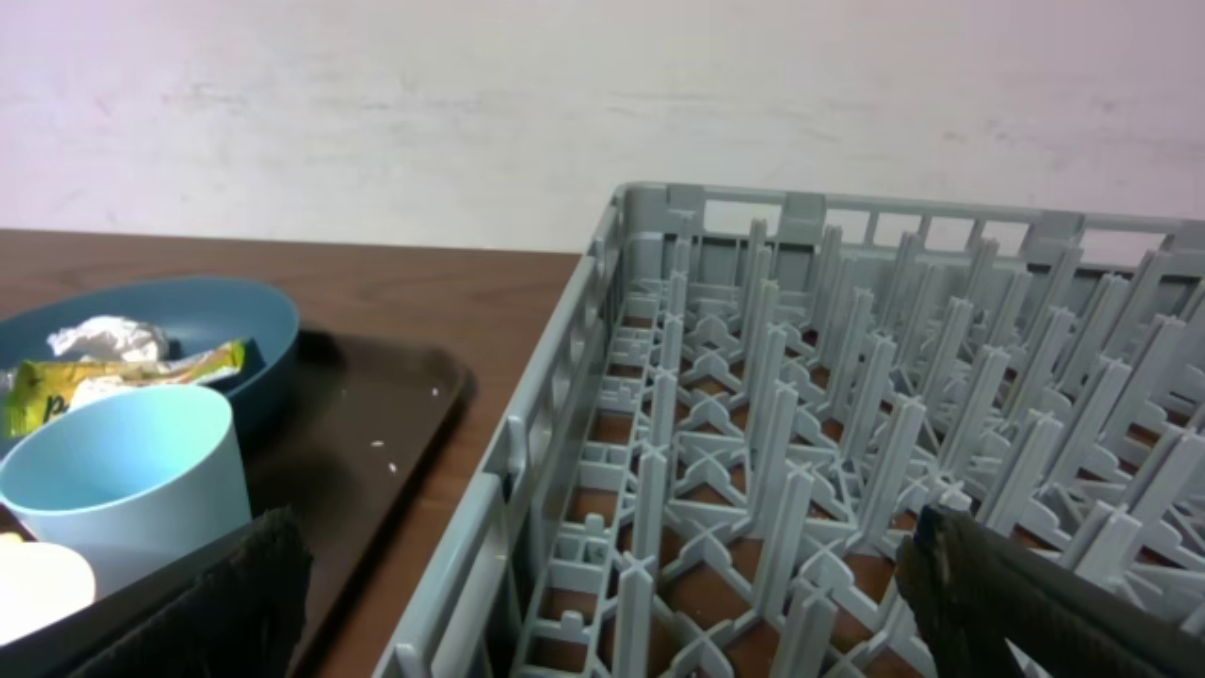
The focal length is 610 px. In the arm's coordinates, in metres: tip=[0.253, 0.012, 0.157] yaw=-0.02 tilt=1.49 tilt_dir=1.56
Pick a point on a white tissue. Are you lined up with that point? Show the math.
White tissue: at (115, 339)
Going straight down, the gripper lands: below the picture
Gap right in the picture: about -0.315 m
Gap up in the picture: about 0.272 m
Picture right, in the arm's axes = (cos(yaw), sin(yaw)) = (cos(-0.02), sin(-0.02)) = (1.000, -0.020)
Picture up, in the arm's axes = (-sin(yaw), cos(yaw)) = (0.020, 1.000)
Move = gap right * picture right + gap up * picture up = -0.315 * (1.000, -0.020) + 0.272 * (0.020, 1.000) = (-0.310, 0.278) m
Goal = tip + move = (0.253, 0.012) + (-0.310, 0.278) = (-0.057, 0.290) m
Length of the move = sqrt((-0.310)^2 + 0.278^2) = 0.416 m
Lined up (within 0.02 m)? 0.416 >= 0.02, so no
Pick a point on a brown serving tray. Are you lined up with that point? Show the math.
Brown serving tray: at (383, 388)
Going straight down, the gripper lands: below the picture
Gap right in the picture: about -0.150 m
Gap up in the picture: about 0.277 m
Picture right, in the arm's axes = (cos(yaw), sin(yaw)) = (cos(-0.02), sin(-0.02)) = (1.000, -0.020)
Picture up, in the arm's axes = (-sin(yaw), cos(yaw)) = (0.020, 1.000)
Move = gap right * picture right + gap up * picture up = -0.150 * (1.000, -0.020) + 0.277 * (0.020, 1.000) = (-0.144, 0.280) m
Goal = tip + move = (0.253, 0.012) + (-0.144, 0.280) = (0.109, 0.292) m
Length of the move = sqrt((-0.144)^2 + 0.280^2) = 0.315 m
Lined up (within 0.02 m)? 0.315 >= 0.02, so no
